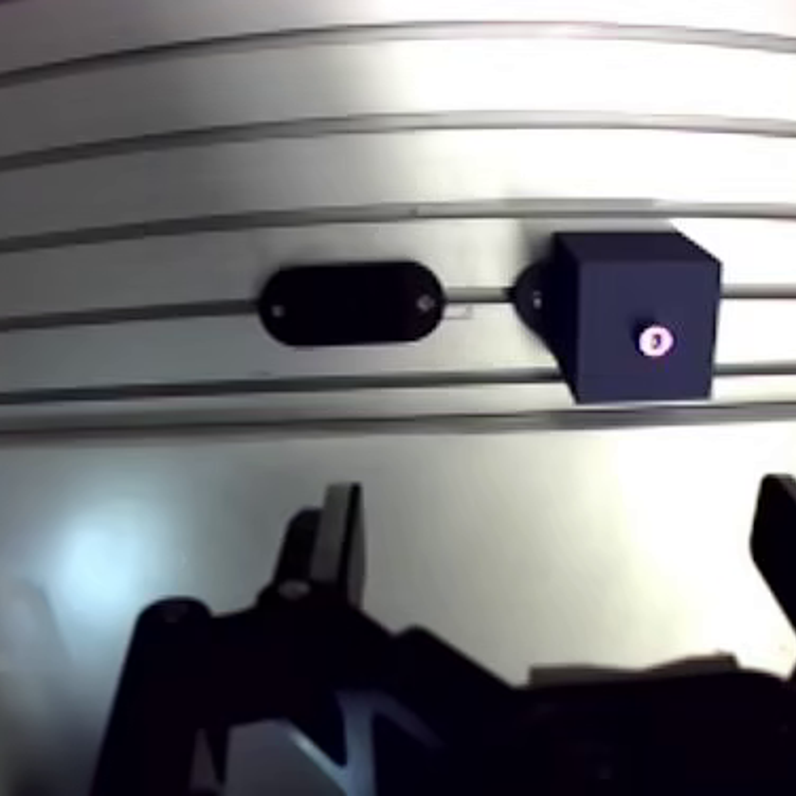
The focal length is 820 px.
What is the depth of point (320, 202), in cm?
43.4
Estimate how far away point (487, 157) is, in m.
0.425
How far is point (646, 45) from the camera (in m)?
0.397
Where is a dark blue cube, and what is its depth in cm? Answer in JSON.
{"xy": [638, 318], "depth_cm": 39.1}
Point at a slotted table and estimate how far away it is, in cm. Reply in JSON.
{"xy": [161, 189], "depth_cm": 42.9}
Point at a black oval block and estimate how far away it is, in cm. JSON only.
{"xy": [350, 303], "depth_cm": 44.1}
